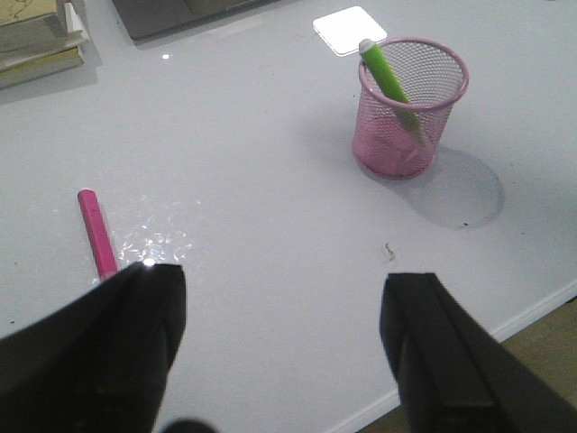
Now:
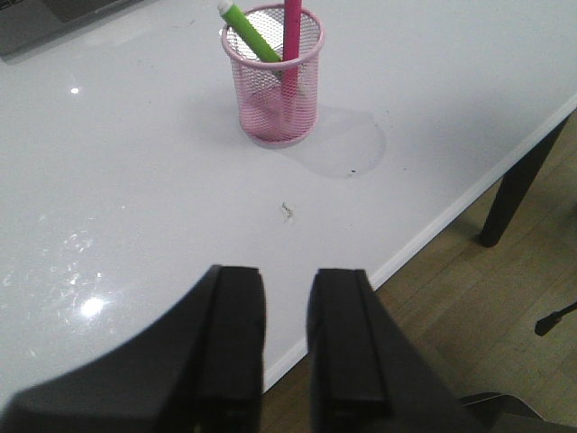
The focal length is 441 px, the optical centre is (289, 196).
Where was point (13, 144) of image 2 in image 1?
[134, 130]
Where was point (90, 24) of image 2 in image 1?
[219, 21]
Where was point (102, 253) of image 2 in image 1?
[203, 256]
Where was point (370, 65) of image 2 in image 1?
[498, 109]
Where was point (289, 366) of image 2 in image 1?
[372, 421]
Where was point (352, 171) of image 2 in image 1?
[465, 224]
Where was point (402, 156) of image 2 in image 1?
[522, 218]
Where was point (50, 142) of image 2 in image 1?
[169, 135]
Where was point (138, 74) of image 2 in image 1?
[258, 79]
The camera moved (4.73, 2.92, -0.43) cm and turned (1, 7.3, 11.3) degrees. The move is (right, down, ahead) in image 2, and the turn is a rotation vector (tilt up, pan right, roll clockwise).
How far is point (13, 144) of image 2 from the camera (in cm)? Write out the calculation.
Same point in image 1: (134, 130)
Lens distortion: small
Corrected for the turn = (134, 130) rotated by (-1, -7.3, -11.3) degrees = (58, 173)
Disparity in x = 58 - 13 = 45 px
Pixels from centre = 58 - 289 = -231 px
Depth = (focal length * move right - pixels from centre * move ahead) / disparity = (441 * 4.73 - (-231) * (-0.43)) / 45 = (2085.93 - 99.33) / 45 = 1986.6 / 45 = 44.1 cm
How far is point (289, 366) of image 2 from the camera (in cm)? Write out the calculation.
Same point in image 1: (372, 421)
Lens distortion: small
Corrected for the turn = (372, 421) rotated by (-1, -7.3, -11.3) degrees = (358, 411)
Disparity in x = 358 - 289 = 69 px
Pixels from centre = 358 - 289 = 69 px
Depth = (focal length * move right - pixels from centre * move ahead) / disparity = (441 * 4.73 - 69 * (-0.43)) / 69 = (2085.93 - (-29.67)) / 69 = 2115.6 / 69 = 30.7 cm
